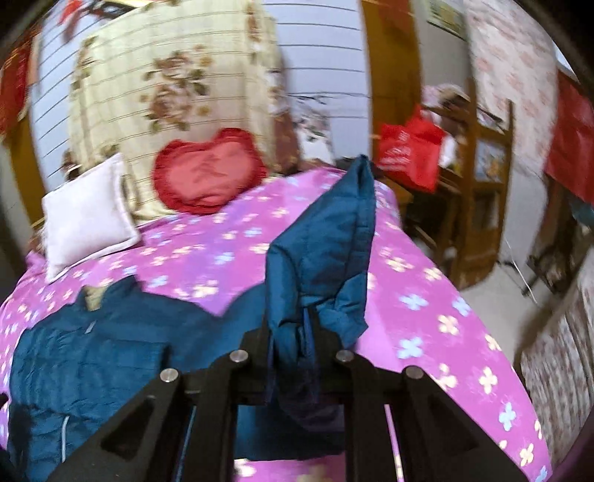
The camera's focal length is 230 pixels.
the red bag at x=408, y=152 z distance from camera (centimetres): 73.5
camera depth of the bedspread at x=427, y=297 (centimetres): 33.9
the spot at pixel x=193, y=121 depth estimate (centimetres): 71.6
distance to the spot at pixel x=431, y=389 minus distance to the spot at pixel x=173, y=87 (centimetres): -54.0
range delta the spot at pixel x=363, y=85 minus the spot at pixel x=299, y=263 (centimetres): 67.3
